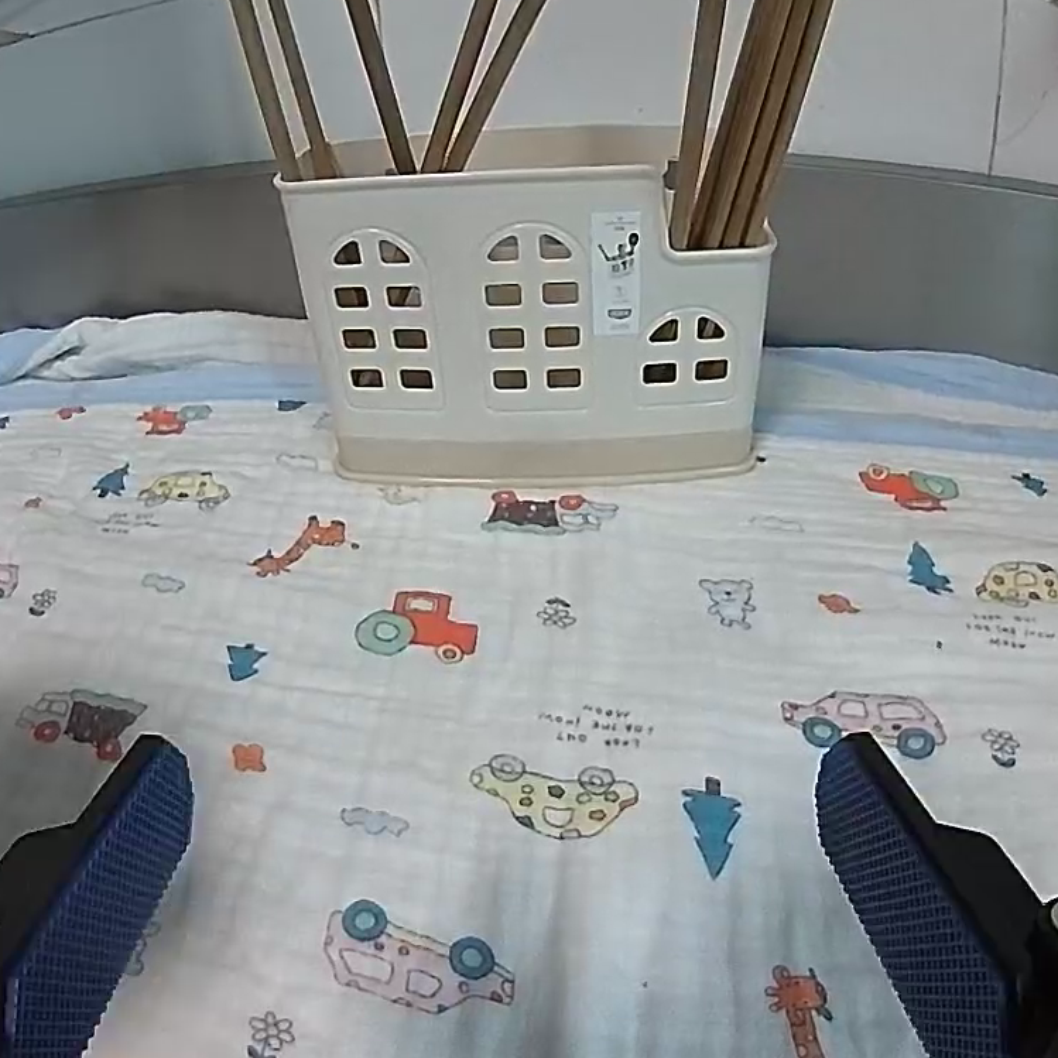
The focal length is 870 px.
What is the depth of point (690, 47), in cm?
39.2
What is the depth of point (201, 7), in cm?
41.3
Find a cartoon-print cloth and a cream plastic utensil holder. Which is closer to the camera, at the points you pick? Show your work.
Cartoon-print cloth: at (503, 1031), depth ≈ 19.7 cm
Cream plastic utensil holder: at (512, 317), depth ≈ 33.7 cm
Comparison: 19.7 < 33.7
Closer to the camera: cartoon-print cloth
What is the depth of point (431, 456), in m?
0.384
